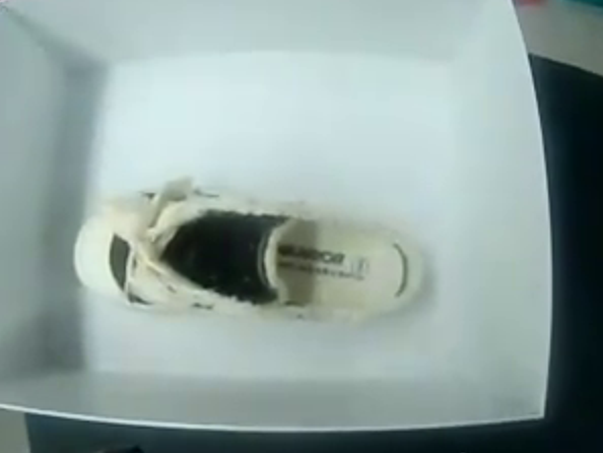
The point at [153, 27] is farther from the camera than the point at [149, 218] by 5.0 cm.
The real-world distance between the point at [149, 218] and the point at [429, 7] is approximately 26.2 cm.
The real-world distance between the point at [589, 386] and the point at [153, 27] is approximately 51.6 cm.
